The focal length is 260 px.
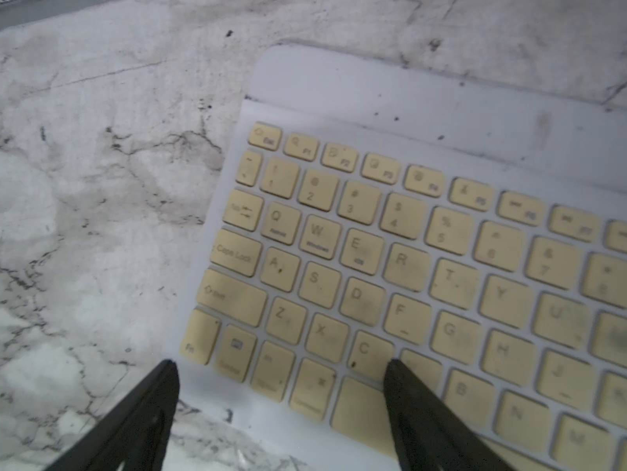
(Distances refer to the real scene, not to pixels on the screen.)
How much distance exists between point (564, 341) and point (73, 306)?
0.634ft

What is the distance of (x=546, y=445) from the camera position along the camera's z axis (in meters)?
0.096

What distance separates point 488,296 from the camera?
3.95 inches

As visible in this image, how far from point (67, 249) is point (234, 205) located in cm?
8.7

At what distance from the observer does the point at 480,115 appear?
0.108m

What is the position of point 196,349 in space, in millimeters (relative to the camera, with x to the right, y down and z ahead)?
(-48, 43, 103)

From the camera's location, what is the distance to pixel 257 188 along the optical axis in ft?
0.357

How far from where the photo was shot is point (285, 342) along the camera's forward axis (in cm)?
10.2

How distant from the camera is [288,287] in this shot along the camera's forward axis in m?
0.103

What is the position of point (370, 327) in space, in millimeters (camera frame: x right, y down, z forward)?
(20, 31, 101)

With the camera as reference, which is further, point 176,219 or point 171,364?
point 176,219

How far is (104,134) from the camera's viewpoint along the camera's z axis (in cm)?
11.7

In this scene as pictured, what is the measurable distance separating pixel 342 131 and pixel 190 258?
0.082 metres

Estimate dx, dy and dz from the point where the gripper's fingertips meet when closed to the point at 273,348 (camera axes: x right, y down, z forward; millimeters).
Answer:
(-4, -8, 6)

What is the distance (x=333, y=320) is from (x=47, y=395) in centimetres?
13.5

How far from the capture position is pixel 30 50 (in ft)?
0.406

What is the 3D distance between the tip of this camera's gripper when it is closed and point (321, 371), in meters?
0.015

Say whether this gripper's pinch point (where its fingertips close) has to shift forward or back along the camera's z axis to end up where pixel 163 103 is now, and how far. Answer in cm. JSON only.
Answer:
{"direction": "forward", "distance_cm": 2.1}

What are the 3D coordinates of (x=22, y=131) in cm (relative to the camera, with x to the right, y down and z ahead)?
(-15.5, -5.2, 12.0)

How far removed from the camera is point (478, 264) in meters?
0.102

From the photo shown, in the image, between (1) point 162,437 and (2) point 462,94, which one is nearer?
(1) point 162,437

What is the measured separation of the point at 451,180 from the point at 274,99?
3.07 inches

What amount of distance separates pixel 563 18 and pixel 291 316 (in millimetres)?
150

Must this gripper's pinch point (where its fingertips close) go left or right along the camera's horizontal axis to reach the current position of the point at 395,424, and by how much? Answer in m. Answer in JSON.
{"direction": "right", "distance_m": 0.038}

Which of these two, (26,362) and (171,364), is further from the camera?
(26,362)
